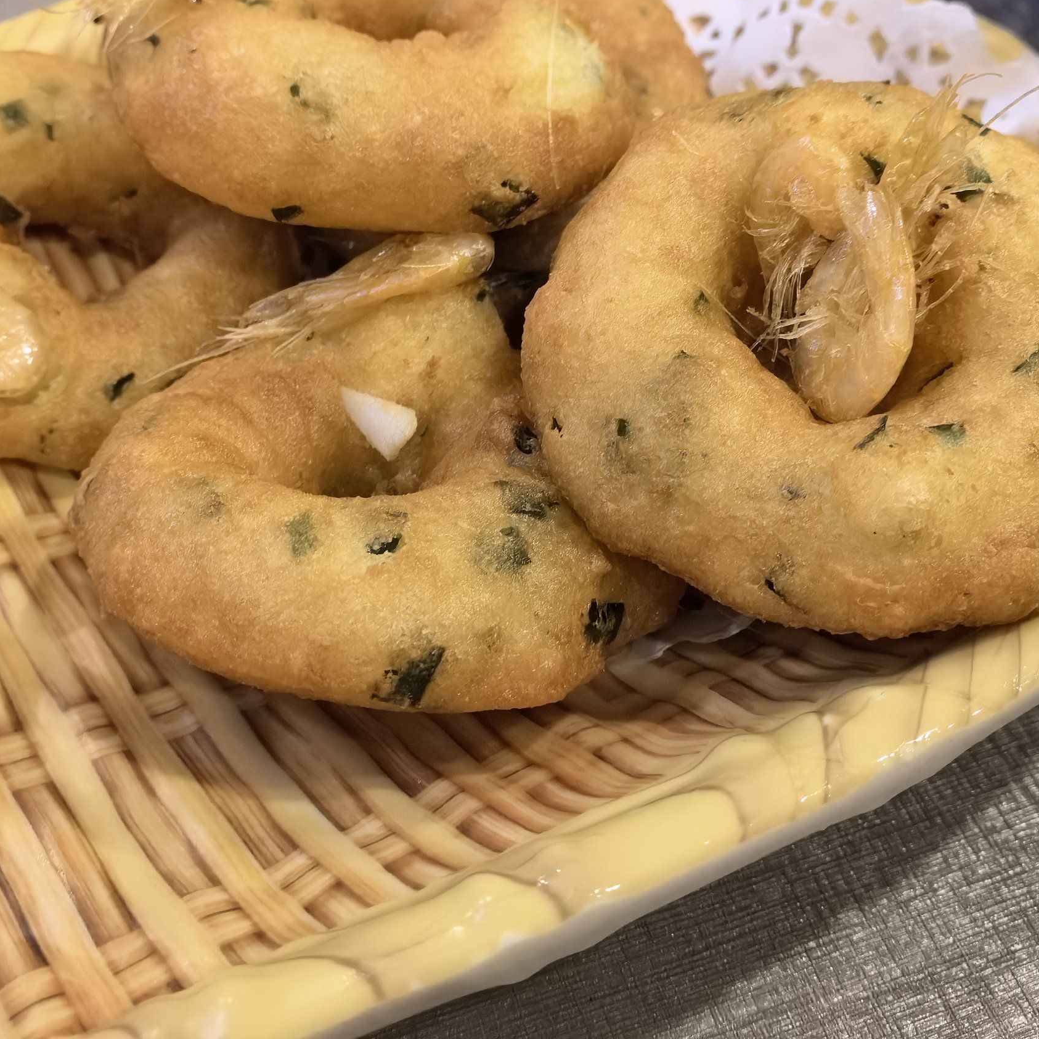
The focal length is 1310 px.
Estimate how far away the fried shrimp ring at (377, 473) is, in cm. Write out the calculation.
Opposite edges: (100, 600), (520, 369)
Real size: about 7.4 cm
Size in pixels = sqrt((520 - 100)^2 + (600 - 369)^2) = 479 px
Depth = focal length * real size / size in pixels = 1310 * 7.4 / 479 = 20.2 cm
